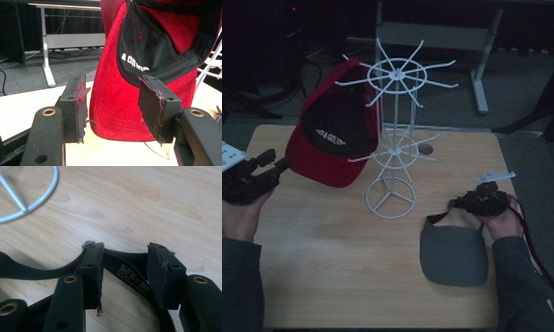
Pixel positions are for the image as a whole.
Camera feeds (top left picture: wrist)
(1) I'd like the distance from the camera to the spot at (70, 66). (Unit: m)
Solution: 1.85
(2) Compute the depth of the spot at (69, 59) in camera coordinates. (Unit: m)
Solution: 2.01
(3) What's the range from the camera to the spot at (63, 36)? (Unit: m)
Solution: 1.64
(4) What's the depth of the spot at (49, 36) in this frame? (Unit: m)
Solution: 1.57
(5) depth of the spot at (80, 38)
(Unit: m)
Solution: 1.76
